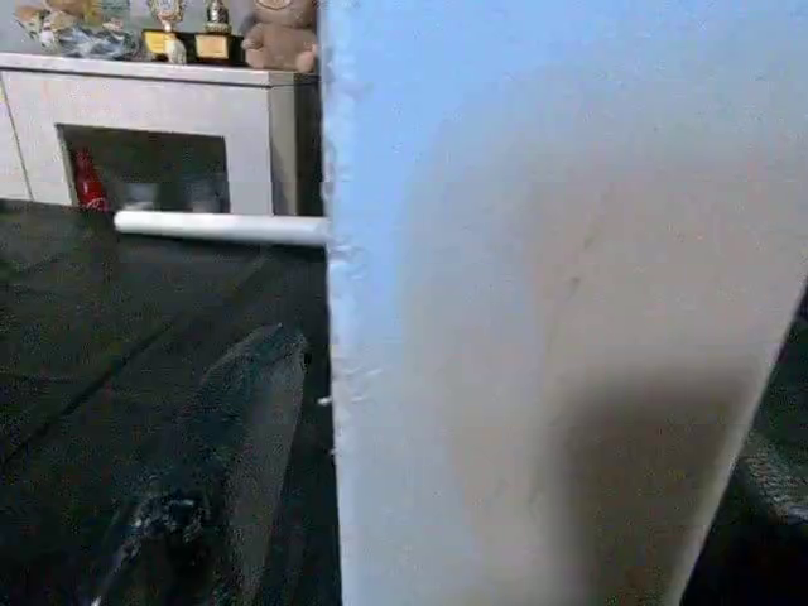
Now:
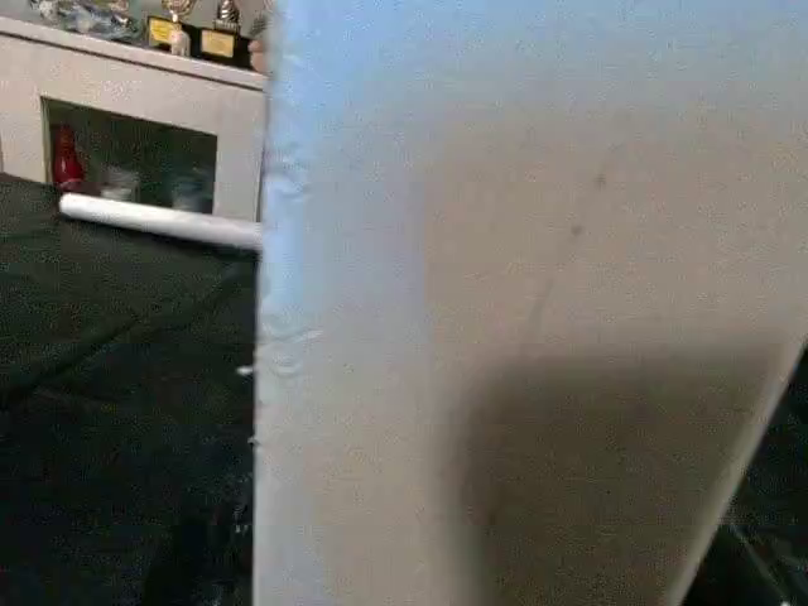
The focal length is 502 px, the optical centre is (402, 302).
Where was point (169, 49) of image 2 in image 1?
[167, 59]
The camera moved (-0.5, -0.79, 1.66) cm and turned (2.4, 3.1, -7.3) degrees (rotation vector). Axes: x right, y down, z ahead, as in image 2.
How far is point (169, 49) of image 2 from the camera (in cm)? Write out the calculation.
Match in image 1: (167, 59)
Lens distortion: small
Corrected for the turn = (167, 59) rotated by (-2.4, -3.1, 7.3) degrees = (170, 49)
Disparity in x = 170 - 169 = 1 px, too small to triangulate
Depth: about 78.1 cm
